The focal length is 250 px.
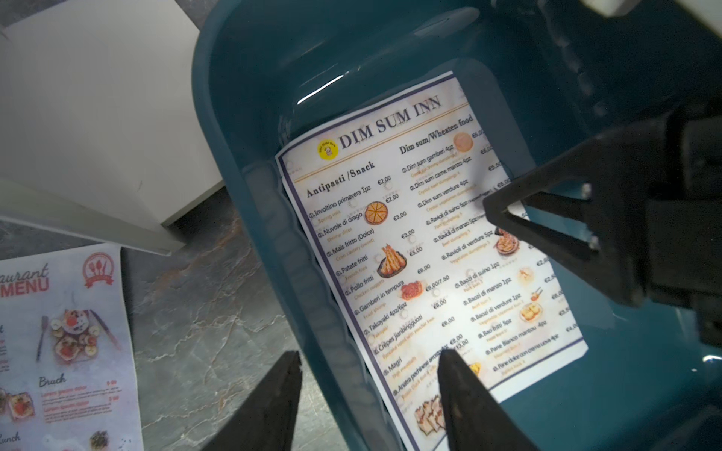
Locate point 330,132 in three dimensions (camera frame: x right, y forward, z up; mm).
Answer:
(-21, 160, 53)

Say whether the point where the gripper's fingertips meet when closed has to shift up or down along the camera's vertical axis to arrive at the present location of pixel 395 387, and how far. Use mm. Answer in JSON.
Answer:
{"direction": "down", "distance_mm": 52}

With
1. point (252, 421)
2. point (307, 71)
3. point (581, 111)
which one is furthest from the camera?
point (581, 111)

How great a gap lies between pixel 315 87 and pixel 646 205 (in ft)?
0.556

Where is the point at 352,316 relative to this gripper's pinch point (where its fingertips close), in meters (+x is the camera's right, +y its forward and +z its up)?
(-0.007, 0.071, -0.008)

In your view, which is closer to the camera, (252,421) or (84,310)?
(252,421)

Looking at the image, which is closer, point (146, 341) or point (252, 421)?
point (252, 421)

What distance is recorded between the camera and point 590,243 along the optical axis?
0.342 ft

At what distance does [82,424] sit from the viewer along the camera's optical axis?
0.170 meters

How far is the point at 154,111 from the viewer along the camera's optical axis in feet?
0.575

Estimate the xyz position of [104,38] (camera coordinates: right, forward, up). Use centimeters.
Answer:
(-18.1, 17.6, 12.0)

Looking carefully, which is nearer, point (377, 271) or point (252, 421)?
point (252, 421)

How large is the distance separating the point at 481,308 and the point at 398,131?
0.411ft

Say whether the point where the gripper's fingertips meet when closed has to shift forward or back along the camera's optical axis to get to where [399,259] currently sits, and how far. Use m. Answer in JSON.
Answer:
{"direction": "forward", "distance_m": 0.074}

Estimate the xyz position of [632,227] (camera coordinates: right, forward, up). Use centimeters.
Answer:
(9.5, 8.9, -0.2)

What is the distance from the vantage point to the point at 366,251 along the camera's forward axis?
168mm

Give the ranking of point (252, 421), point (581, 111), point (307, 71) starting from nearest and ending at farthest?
1. point (252, 421)
2. point (307, 71)
3. point (581, 111)

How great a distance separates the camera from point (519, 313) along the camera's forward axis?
0.175 metres

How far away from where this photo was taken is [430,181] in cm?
16.5

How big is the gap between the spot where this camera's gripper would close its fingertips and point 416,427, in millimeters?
113

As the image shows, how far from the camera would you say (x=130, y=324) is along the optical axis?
0.571 feet

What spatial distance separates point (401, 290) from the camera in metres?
0.169

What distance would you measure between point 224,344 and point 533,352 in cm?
21.4

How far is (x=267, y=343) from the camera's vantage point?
177 millimetres

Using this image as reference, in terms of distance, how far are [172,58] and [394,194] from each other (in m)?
0.180

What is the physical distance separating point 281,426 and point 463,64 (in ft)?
0.697

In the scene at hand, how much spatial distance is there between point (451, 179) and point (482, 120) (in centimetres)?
4.7
